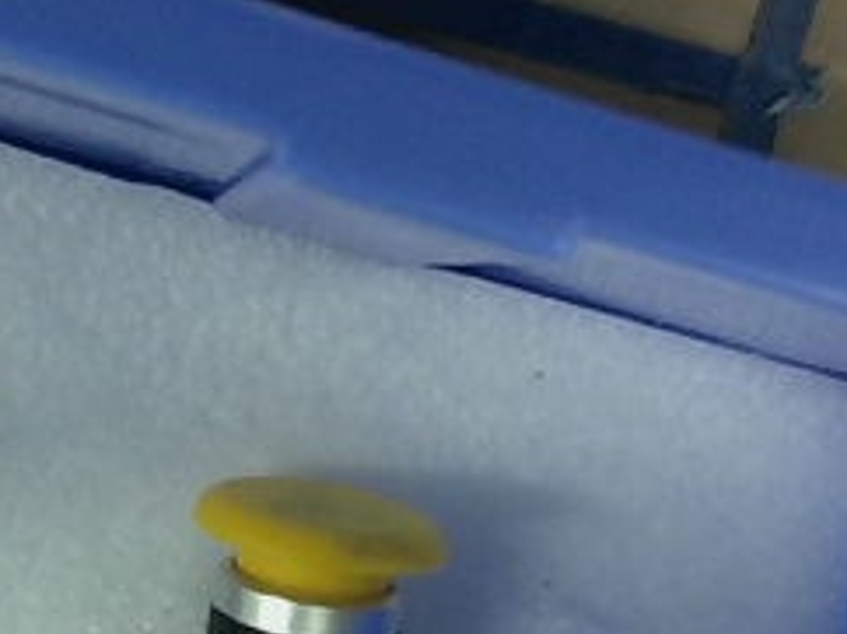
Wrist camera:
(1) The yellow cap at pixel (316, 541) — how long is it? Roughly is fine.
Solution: about 4 centimeters
